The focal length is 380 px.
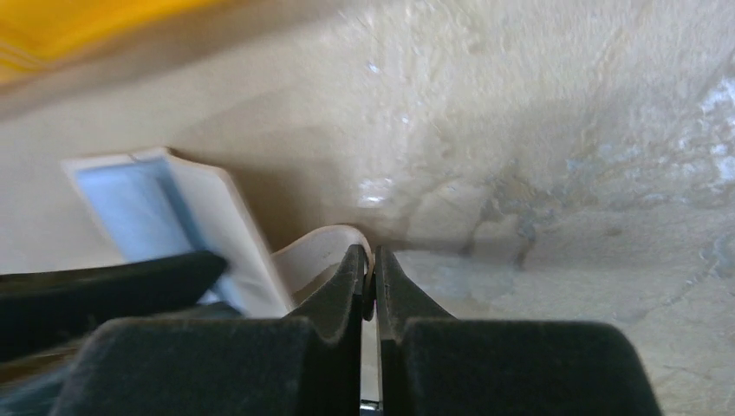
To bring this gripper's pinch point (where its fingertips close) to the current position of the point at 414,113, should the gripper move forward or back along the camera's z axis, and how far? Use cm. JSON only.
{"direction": "back", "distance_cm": 2.5}

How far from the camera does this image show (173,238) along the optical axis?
0.181 m

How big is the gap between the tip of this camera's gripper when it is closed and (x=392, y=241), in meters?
0.011

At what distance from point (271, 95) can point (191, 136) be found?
0.163 ft

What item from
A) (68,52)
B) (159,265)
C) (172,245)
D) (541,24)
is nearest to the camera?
(541,24)

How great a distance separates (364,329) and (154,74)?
14.2 centimetres

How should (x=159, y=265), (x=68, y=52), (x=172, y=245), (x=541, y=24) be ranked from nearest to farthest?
(x=541, y=24)
(x=68, y=52)
(x=159, y=265)
(x=172, y=245)

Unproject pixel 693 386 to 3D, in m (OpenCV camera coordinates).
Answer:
(0.120, 0.065, 0.139)

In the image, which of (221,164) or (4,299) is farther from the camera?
(221,164)

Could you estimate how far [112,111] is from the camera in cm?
17.5

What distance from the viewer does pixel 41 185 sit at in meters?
0.230

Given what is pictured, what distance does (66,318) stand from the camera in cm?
13.7

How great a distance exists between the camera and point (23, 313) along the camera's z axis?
0.427 ft

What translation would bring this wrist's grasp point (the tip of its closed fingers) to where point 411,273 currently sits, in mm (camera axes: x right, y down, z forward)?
(17, 10, 10)

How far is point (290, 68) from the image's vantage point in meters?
0.132

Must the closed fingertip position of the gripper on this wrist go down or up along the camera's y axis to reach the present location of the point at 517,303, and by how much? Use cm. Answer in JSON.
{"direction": "down", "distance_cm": 2.0}

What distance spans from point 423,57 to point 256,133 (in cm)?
7.4

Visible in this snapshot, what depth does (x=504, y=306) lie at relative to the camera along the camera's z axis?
152 millimetres

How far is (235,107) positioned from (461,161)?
9.1 cm

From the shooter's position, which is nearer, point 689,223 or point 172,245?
point 689,223

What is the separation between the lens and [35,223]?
0.840 ft

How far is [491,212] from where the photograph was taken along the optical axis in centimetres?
13.3

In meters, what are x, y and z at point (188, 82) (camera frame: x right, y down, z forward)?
(-0.075, -0.053, 0.151)

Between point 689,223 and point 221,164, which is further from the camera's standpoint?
point 221,164

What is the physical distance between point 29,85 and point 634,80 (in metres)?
0.258

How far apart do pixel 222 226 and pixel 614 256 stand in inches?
5.83

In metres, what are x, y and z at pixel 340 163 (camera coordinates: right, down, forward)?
(-0.013, -0.020, 0.145)
